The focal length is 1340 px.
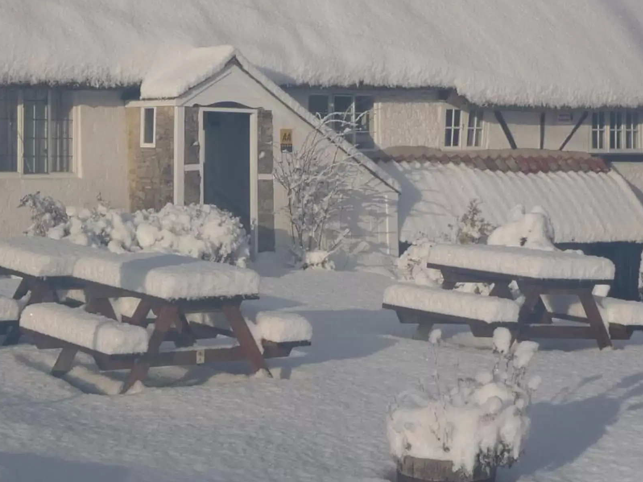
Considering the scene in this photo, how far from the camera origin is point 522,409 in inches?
313

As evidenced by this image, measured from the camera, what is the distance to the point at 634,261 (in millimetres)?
24895

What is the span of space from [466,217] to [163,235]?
18.3ft

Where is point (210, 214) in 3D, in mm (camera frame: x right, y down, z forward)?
(-1424, -336, 17086)

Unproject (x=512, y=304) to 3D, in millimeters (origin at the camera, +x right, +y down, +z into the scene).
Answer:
(1663, 553, 11866)

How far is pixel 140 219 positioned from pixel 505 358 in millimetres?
8921

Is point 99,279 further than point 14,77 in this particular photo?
No

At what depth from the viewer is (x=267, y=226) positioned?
775 inches

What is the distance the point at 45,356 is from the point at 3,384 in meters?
1.21

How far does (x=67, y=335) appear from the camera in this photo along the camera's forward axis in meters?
9.64

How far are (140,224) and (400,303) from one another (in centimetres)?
498

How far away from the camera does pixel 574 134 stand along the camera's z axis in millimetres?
25444

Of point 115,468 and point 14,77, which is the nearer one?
point 115,468

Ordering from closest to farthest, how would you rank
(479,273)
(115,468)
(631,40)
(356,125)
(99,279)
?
(115,468)
(99,279)
(479,273)
(356,125)
(631,40)

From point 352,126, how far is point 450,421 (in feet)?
45.8

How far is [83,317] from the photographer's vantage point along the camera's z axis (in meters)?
9.69

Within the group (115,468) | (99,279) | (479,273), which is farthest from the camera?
(479,273)

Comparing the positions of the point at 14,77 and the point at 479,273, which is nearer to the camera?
the point at 479,273

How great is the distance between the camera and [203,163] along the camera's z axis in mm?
19596

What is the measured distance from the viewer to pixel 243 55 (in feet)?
66.3

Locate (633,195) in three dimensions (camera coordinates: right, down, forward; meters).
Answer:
(5.54, -0.83, 24.29)

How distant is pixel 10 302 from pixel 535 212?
7277mm

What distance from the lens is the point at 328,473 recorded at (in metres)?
8.01
